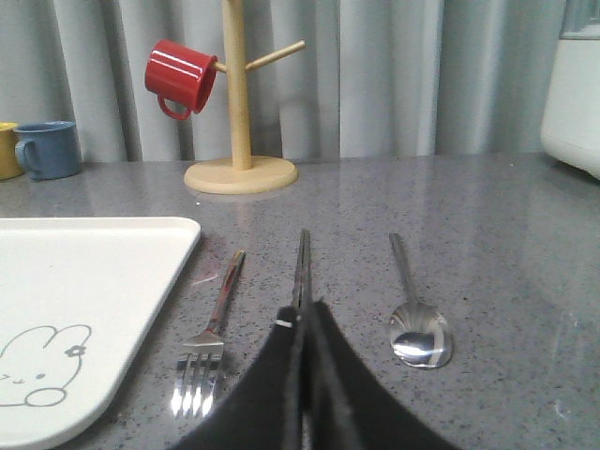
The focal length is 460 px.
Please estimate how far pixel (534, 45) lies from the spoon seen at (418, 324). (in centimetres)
54.2 centimetres

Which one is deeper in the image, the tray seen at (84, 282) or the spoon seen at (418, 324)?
The tray

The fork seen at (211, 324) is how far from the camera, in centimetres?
29.3 centimetres

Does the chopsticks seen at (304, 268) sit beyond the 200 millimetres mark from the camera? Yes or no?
Yes

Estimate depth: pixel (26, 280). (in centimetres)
35.7 centimetres

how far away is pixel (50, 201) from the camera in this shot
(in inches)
21.4 inches

